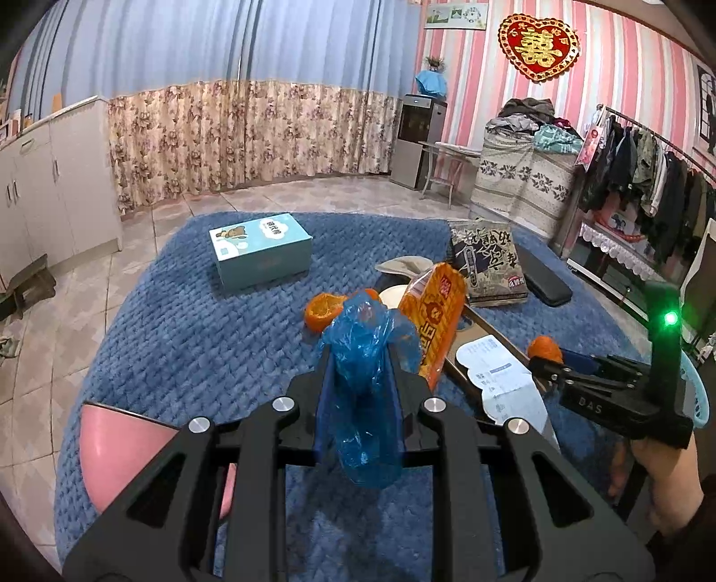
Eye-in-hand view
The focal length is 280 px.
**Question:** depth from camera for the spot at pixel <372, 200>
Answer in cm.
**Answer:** Close to 224.2 centimeters.

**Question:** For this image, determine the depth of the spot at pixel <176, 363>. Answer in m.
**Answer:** I'd estimate 0.194 meters.

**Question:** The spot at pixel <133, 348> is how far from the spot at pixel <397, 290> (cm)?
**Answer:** Around 28.2 centimeters, point to point.

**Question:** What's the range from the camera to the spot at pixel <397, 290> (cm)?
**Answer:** Looks like 30.1 centimeters.

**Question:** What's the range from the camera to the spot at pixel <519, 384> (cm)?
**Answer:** Somewhere near 19.1 centimeters.

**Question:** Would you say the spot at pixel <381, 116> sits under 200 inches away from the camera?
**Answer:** Yes.

